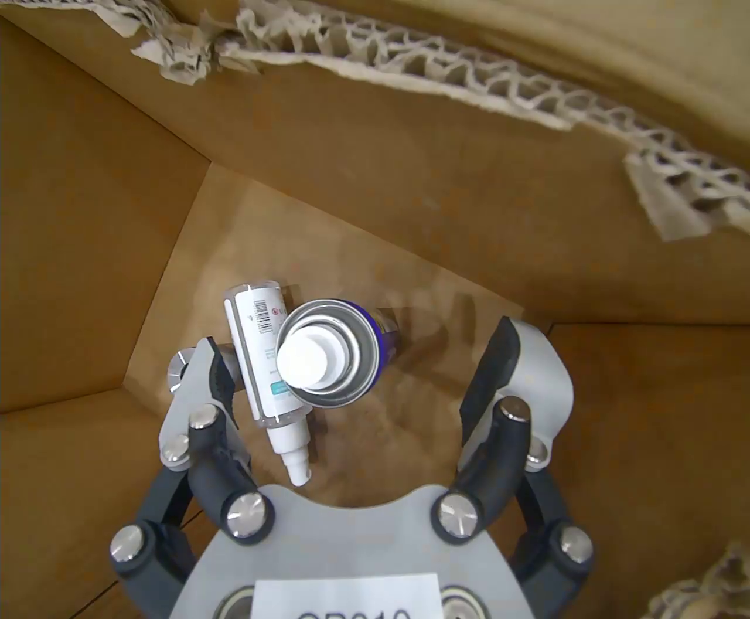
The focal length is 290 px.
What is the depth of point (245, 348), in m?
0.18
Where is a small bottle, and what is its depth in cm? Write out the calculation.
Location: (262, 359)
Endpoints: (249, 284), (300, 484)
Size in pixels = sqrt((300 - 249)^2 + (484 - 284)^2) = 206 px
True size ≈ 14.0 cm
Distance = focal length * true size / size in pixels = 290 * 14.0 / 206 = 19.7 cm
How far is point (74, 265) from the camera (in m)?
0.18
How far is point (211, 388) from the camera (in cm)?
8.9
